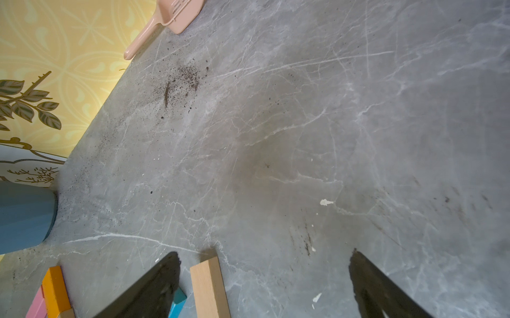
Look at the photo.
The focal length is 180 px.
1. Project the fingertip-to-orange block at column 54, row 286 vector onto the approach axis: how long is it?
10.7 cm
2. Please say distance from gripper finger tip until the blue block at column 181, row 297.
15.2 cm
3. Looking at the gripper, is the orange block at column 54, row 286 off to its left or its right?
left
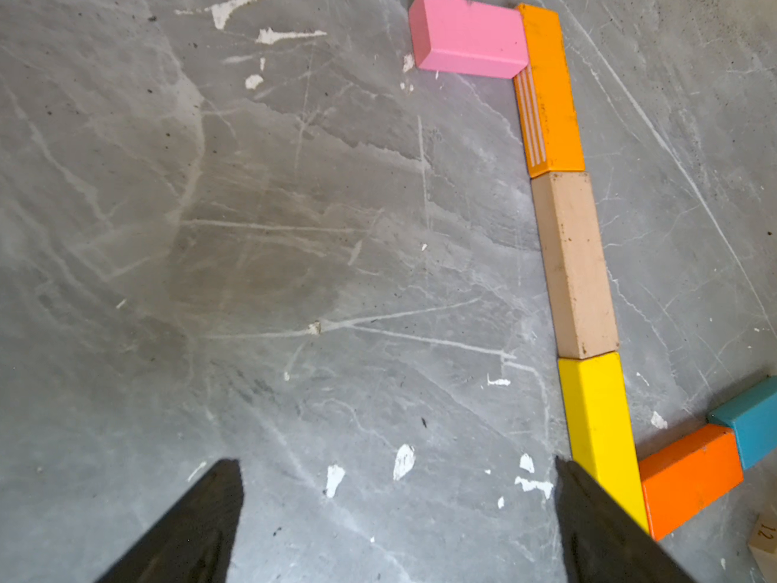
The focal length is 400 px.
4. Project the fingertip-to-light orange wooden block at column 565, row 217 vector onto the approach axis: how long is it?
12.6 cm
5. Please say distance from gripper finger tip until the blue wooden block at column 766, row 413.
29.0 cm
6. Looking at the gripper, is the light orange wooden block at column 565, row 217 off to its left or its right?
right
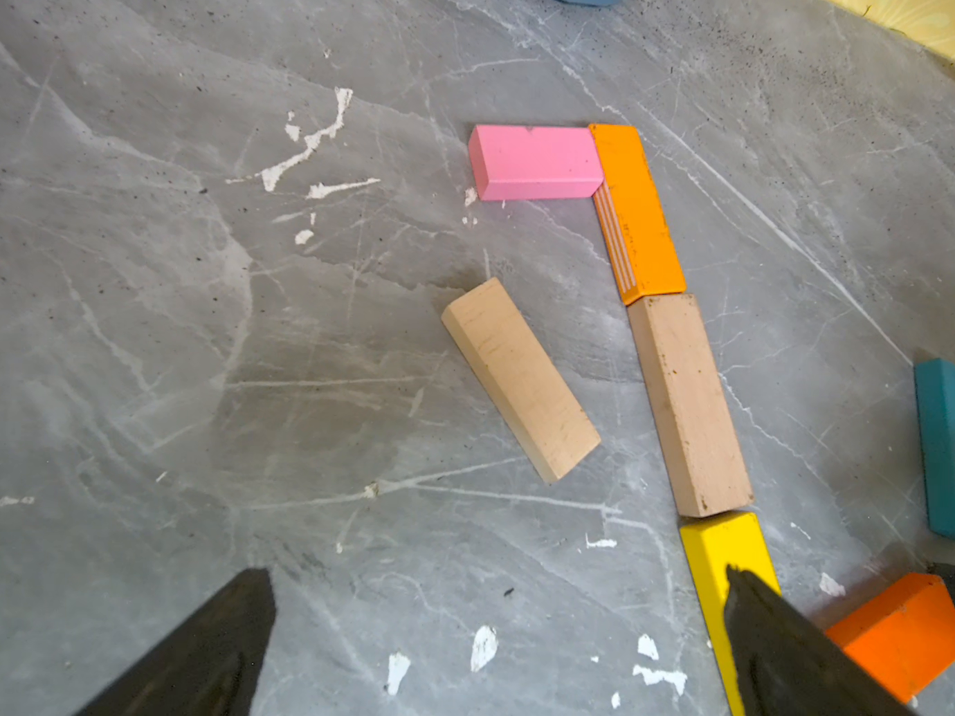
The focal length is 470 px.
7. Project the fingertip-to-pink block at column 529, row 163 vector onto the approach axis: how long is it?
15.8 cm
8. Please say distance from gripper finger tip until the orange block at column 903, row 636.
21.6 cm
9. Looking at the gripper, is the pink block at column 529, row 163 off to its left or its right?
right
